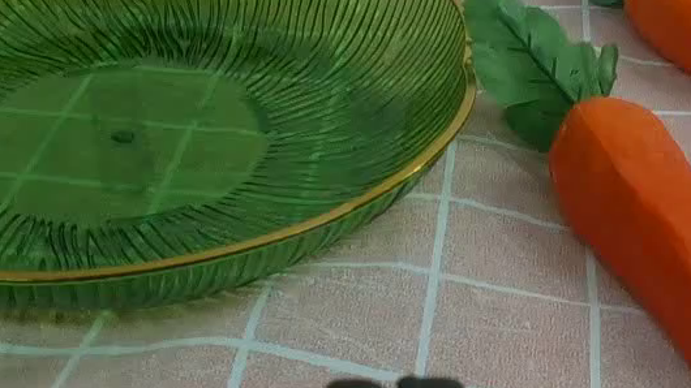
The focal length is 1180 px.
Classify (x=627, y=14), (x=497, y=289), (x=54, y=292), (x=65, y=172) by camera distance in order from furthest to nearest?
(x=627, y=14) > (x=65, y=172) > (x=497, y=289) > (x=54, y=292)

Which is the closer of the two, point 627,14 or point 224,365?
point 224,365

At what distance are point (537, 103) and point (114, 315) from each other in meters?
0.157

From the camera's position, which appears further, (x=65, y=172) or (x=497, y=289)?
(x=65, y=172)

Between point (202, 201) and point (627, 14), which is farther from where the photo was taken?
point (627, 14)

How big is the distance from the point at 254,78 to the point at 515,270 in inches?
5.62

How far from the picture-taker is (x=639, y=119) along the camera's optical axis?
368 millimetres

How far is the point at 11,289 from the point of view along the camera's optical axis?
0.316m

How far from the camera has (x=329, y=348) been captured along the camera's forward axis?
1.103 feet

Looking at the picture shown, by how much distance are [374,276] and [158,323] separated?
0.067 meters

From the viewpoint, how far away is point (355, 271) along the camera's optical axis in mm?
363

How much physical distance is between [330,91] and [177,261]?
0.146 metres

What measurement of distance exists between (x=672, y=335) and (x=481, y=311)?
54 millimetres

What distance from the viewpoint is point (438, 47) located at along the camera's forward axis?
415 millimetres

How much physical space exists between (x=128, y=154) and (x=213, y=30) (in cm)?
8.0

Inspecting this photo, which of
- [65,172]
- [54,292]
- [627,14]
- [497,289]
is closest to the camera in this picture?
[54,292]

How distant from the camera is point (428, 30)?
1.391ft

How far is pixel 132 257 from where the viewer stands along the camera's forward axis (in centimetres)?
36.8

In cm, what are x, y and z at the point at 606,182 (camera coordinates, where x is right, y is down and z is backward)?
(7.8, -0.3, -35.2)

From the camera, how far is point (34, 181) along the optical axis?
40.3 centimetres

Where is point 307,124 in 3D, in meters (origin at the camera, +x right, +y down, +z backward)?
(-0.014, -0.025, -0.430)

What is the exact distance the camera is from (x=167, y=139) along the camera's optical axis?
0.422m

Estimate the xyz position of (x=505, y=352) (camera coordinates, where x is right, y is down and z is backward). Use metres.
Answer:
(0.045, 0.045, -0.335)
